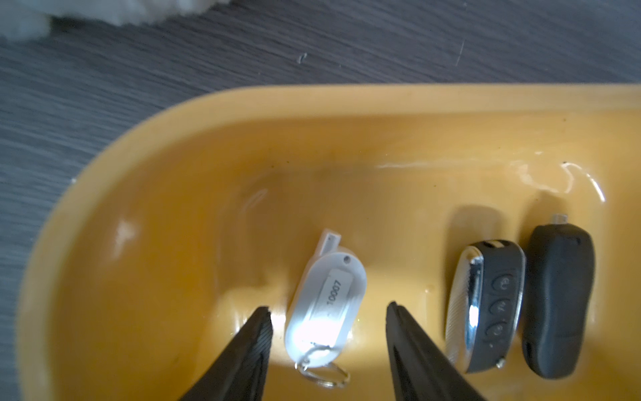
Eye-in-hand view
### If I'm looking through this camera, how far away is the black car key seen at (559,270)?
About 4.2 in

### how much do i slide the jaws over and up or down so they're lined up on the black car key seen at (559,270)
Right by 4.3 in and up by 0.4 in

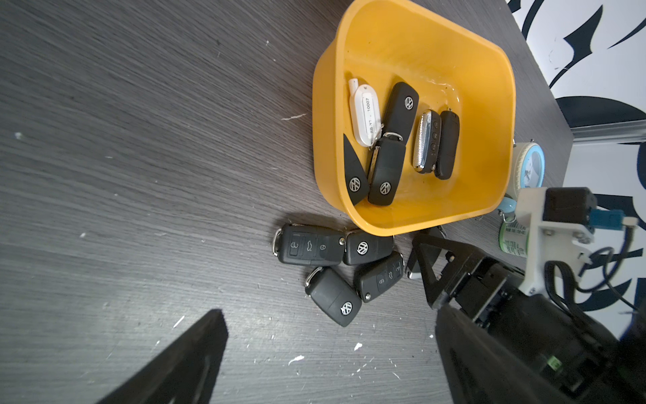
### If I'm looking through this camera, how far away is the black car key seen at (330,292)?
About 8.5 in

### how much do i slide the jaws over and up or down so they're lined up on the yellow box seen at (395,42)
Right by 2.4 in and up by 4.4 in

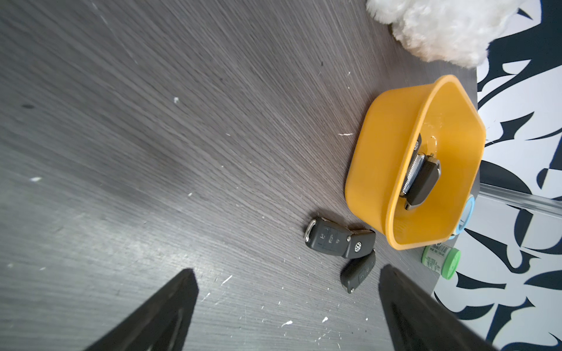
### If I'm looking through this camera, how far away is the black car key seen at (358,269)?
About 10.3 in

